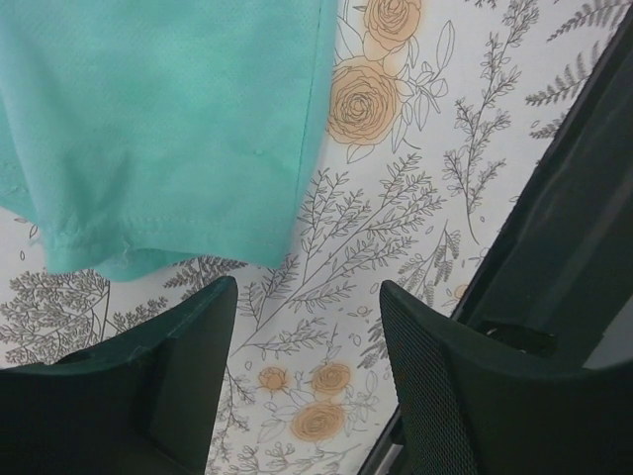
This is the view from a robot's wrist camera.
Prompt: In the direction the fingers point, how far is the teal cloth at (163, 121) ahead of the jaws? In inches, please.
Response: 2 inches.

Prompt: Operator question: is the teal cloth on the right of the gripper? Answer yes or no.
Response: No.

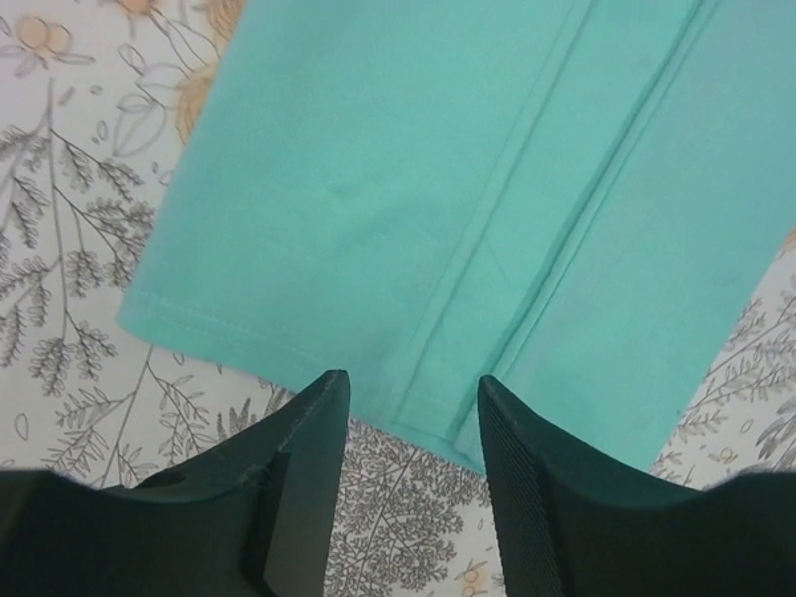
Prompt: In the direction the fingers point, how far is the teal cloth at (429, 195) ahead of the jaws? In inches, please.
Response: 4 inches.

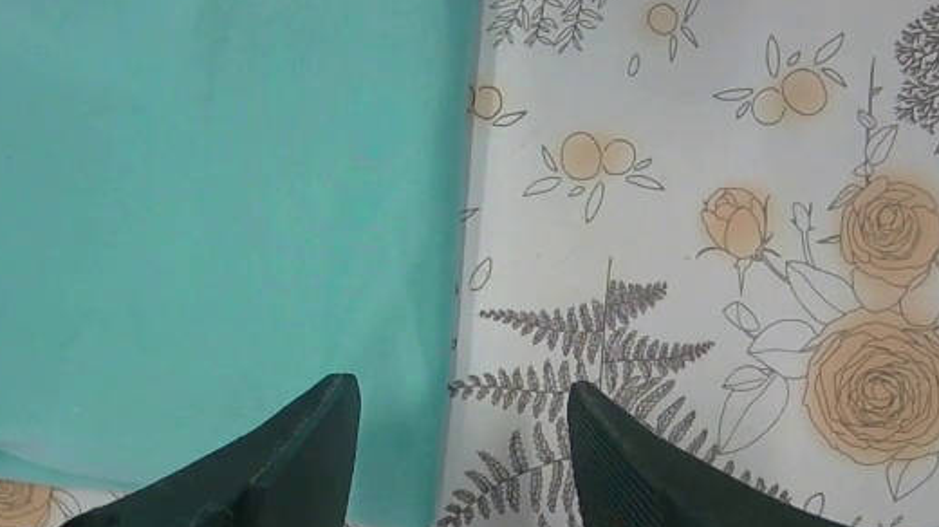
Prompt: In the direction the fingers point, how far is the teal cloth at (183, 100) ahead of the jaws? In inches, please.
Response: 3 inches.

